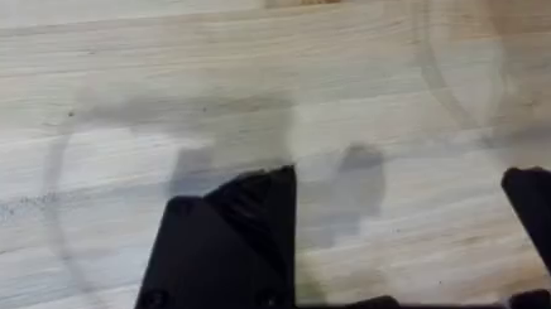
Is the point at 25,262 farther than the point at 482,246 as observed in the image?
No

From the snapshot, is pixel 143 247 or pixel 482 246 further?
pixel 482 246

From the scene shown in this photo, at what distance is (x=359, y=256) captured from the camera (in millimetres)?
446

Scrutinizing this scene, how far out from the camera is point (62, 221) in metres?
0.398

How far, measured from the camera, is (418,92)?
44.7cm

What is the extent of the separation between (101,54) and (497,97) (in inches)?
15.03

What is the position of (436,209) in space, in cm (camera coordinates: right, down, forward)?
(16.2, 5.6, 45.7)

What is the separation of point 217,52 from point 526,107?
321mm

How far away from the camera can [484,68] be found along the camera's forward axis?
0.458m

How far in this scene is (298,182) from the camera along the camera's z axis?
0.430 m

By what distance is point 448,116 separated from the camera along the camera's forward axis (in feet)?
1.488

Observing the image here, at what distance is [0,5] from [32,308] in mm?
251

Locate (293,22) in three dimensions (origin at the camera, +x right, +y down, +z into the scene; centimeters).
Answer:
(1.7, -12.3, 42.2)

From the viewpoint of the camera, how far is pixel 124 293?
16.12 inches

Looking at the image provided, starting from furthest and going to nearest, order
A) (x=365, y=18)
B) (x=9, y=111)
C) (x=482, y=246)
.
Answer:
(x=482, y=246), (x=365, y=18), (x=9, y=111)

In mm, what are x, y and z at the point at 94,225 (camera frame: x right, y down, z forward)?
(-155, 60, 403)

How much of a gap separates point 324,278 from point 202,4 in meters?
0.277

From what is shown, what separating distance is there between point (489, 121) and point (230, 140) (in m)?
0.265

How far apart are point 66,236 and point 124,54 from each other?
0.162m

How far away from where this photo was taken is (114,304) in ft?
1.342

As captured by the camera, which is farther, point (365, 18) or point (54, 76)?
point (365, 18)

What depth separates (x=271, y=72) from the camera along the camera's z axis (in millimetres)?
421

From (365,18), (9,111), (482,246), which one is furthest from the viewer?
(482,246)
